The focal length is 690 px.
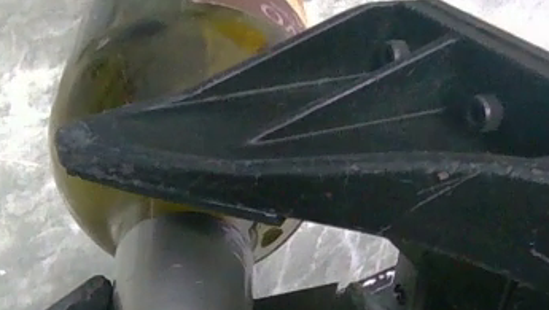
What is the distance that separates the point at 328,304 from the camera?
0.176 metres

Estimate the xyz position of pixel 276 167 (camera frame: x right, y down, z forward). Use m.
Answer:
(0.000, 0.002, 0.117)

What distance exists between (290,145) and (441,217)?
0.033 metres

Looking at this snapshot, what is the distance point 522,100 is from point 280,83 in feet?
0.156

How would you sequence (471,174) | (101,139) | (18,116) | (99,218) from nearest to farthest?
(471,174)
(101,139)
(99,218)
(18,116)

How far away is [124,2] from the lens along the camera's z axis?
168 mm

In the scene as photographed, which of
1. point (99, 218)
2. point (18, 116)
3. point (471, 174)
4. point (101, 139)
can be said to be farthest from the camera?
point (18, 116)

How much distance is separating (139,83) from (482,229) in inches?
3.39

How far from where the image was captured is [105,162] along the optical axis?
0.407 ft

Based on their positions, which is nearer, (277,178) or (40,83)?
(277,178)

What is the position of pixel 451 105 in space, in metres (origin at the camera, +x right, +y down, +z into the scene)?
(0.035, -0.010, 0.138)

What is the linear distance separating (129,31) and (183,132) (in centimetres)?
4.3

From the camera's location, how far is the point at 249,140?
5.06 inches

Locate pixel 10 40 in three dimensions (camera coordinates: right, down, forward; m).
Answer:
(-0.115, -0.050, 0.300)

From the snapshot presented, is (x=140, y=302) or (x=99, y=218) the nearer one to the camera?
(x=140, y=302)

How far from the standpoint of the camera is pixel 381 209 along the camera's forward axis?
111 mm

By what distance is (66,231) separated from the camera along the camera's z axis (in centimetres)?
32.6

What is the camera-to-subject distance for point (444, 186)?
10.6 cm

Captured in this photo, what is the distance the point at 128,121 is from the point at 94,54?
0.038 m

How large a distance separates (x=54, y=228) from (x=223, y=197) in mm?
226

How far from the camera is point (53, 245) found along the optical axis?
323mm

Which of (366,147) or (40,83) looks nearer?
(366,147)

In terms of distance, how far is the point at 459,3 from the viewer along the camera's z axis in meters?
0.489
